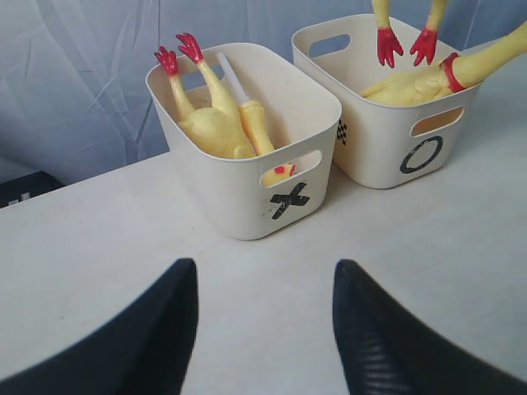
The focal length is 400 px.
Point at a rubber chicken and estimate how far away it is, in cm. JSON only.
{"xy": [431, 82], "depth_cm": 50.9}
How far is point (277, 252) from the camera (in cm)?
50.2
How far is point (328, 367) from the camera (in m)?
0.399
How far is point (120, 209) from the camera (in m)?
0.567
